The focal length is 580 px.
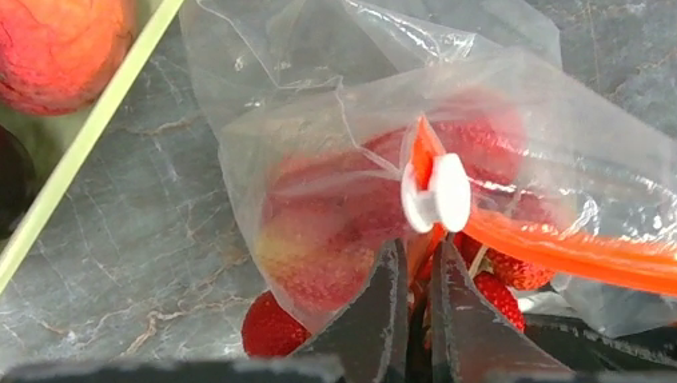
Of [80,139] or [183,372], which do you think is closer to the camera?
[183,372]

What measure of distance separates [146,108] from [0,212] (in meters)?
0.09

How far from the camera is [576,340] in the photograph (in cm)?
22.3

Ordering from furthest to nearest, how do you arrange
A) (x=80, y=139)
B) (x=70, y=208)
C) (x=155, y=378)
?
(x=70, y=208), (x=80, y=139), (x=155, y=378)

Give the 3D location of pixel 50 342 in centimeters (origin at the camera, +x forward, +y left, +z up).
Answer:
(27.9, 12.6, -6.7)

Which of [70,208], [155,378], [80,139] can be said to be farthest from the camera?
[70,208]

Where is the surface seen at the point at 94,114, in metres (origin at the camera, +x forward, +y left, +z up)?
(0.206, 0.080, 0.026)

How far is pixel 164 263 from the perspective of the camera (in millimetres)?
295

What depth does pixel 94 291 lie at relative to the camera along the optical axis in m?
0.28

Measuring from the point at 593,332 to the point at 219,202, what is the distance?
18.8cm

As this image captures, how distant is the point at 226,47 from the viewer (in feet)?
0.97

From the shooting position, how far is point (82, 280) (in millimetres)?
283

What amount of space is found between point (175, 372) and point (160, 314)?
0.27 meters

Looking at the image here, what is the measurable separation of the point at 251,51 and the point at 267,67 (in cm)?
1.2

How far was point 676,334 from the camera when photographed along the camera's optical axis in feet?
0.69

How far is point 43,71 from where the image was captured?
21.8 centimetres

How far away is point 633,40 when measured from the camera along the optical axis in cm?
40.3

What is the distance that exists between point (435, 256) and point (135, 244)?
0.20 m

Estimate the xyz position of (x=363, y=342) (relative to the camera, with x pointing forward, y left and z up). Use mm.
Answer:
(85, -4, -22)

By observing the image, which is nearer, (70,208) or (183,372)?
(183,372)

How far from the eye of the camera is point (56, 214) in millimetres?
279

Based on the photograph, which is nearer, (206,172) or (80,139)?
(80,139)

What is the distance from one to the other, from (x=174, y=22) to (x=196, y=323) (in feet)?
0.49
